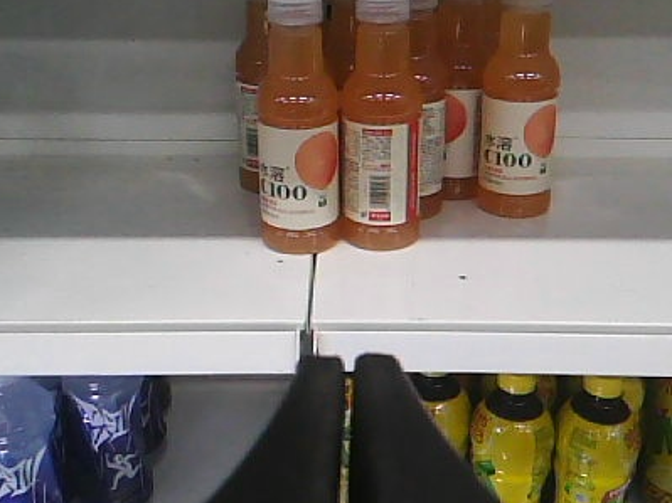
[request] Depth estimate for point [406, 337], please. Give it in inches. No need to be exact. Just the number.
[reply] 22
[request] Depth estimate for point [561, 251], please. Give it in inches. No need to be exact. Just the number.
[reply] 26
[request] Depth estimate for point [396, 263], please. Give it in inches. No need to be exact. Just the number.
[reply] 25
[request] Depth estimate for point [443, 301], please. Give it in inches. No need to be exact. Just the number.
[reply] 23
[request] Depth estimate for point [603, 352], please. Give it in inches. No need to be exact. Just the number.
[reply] 22
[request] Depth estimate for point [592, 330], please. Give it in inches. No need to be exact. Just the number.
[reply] 22
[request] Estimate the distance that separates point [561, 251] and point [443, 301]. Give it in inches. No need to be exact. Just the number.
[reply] 5
